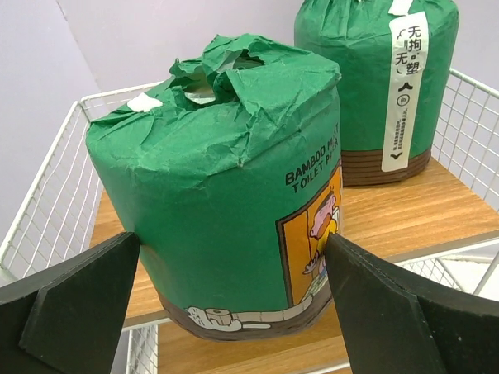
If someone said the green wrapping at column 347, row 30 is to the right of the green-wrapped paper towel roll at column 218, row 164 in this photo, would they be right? Yes
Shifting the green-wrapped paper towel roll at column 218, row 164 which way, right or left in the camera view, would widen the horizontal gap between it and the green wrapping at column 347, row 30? Left
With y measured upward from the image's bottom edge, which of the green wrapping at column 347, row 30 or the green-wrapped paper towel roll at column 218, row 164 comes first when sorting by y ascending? The green-wrapped paper towel roll
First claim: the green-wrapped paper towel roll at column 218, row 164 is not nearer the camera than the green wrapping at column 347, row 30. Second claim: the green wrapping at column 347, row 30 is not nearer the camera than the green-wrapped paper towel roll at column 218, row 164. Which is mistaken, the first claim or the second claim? The first claim
